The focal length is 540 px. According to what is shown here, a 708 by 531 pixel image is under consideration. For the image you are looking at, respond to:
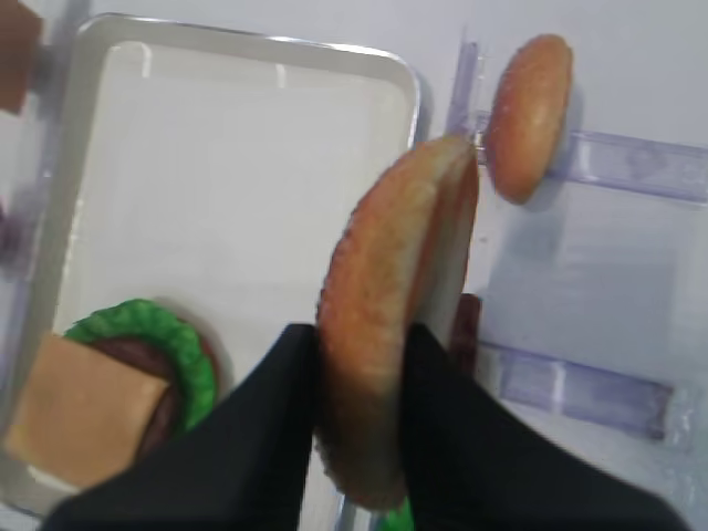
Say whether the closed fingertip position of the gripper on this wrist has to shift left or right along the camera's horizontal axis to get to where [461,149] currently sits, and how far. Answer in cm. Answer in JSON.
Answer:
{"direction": "right", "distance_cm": 2.4}

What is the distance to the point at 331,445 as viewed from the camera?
0.361 feet

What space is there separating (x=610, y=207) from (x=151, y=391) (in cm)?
31.4

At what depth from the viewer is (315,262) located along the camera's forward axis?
381 millimetres

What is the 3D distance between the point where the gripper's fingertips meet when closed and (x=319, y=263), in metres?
0.260

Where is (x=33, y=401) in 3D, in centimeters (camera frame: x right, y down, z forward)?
(-21.0, 9.9, 35.4)

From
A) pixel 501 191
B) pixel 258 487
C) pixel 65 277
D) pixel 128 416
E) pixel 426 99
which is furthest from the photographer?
pixel 65 277

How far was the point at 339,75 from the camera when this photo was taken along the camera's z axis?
0.384 meters

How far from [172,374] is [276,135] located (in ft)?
0.589

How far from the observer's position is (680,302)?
338 millimetres

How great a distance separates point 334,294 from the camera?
0.344 feet

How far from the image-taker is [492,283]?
359mm

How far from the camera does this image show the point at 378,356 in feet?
0.323

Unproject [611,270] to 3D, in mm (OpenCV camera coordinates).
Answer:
(162, 14, 346)

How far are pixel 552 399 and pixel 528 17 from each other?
25.2cm

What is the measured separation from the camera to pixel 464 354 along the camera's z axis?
27.5 cm

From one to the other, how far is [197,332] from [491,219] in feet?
0.711

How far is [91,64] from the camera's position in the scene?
1.342 ft

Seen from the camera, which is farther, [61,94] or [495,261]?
[61,94]

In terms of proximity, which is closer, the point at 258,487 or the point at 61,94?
the point at 258,487

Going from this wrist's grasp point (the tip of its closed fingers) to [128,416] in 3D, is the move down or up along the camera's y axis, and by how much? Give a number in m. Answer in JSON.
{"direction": "down", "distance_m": 0.081}

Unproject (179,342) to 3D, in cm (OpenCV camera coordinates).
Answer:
(-12.2, 6.5, 37.4)

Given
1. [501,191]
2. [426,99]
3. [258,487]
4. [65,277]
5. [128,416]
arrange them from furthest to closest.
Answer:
[65,277] > [426,99] > [128,416] > [501,191] > [258,487]

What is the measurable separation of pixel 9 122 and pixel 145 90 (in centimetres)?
11.6

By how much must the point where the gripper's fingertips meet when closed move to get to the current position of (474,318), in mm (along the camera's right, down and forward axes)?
(63, 12, 169)

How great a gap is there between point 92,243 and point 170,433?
15.6cm

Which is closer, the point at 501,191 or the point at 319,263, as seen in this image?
the point at 501,191
